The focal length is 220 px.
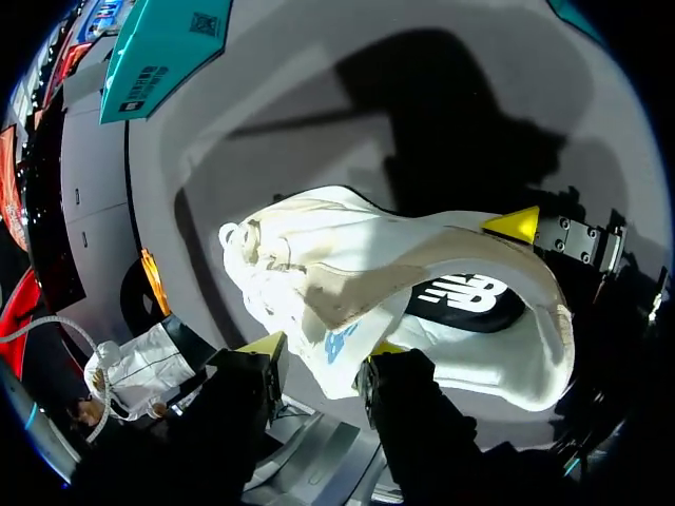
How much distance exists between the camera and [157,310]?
1.890 metres

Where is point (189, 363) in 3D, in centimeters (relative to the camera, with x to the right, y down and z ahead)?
(-80.8, 63.4, 97.6)

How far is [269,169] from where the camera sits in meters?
0.214

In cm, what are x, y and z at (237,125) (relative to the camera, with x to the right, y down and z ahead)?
(-10.8, -14.7, 21.4)

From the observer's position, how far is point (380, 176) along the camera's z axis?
6.50 inches

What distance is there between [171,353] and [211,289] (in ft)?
3.259

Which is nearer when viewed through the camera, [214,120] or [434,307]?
[434,307]

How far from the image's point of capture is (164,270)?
512mm

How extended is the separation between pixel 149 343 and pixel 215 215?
112.8cm

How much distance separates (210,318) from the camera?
0.428 meters

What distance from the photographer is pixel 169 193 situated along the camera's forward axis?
351 millimetres

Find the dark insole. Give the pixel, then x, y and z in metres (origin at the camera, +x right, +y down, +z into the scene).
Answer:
[464, 300], at (0.089, 0.032, 0.127)

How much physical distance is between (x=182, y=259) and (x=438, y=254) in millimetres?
479

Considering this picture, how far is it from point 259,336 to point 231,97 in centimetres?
35.5

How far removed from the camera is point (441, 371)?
4.23 inches

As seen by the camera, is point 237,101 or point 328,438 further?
point 328,438

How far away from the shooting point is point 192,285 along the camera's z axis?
1.373 feet

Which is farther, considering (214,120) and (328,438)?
(328,438)

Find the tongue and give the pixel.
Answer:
(336, 346)
